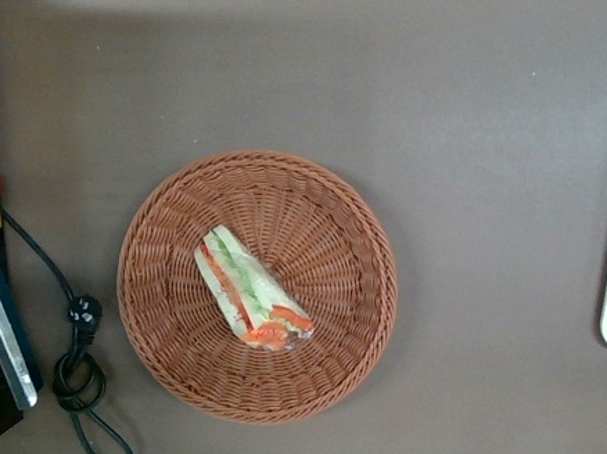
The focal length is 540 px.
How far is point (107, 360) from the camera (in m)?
0.635
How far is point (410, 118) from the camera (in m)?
0.578
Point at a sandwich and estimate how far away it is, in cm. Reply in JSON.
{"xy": [251, 291], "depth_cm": 51.9}
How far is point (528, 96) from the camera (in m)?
0.573
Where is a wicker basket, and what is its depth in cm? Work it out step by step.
Pixel: (341, 230)
Opposite edges: (117, 287), (397, 287)
Span in the image = 397 - 117 = 280 px
True span: about 29.7 cm
Depth = focal length * true span / span in the image = 540 * 29.7 / 280 = 57.3 cm
